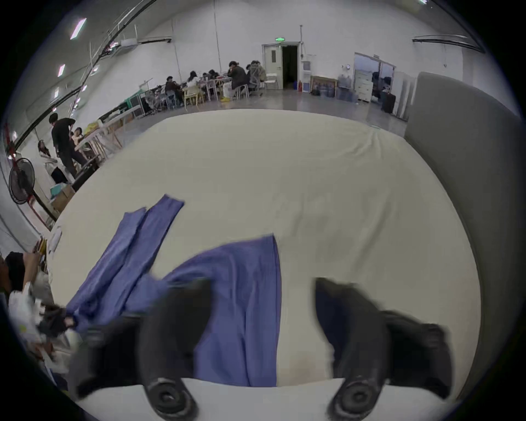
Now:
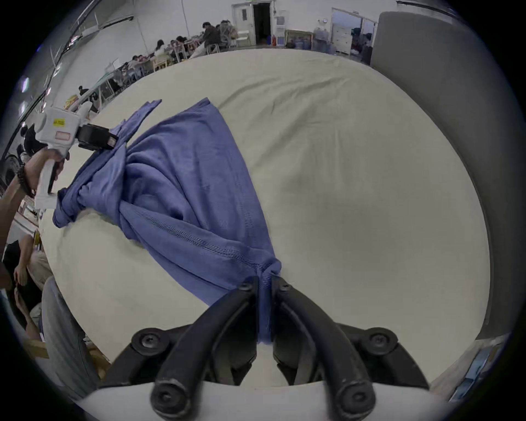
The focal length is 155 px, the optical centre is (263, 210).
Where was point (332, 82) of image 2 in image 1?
[386, 219]
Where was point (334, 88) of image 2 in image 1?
[388, 238]
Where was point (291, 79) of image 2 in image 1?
[345, 223]
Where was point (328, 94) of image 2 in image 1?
[382, 262]
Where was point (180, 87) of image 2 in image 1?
[206, 190]
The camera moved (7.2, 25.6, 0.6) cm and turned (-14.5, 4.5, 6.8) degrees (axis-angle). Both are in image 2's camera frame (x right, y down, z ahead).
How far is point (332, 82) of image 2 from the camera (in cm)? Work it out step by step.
Same point in image 1: (386, 219)
Lens distortion: too large to triangulate
Depth by eye ≈ 29.5 cm
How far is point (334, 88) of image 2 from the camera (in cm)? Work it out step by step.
Same point in image 1: (388, 238)
Lens distortion: too large to triangulate
Depth by eye ≈ 27.3 cm
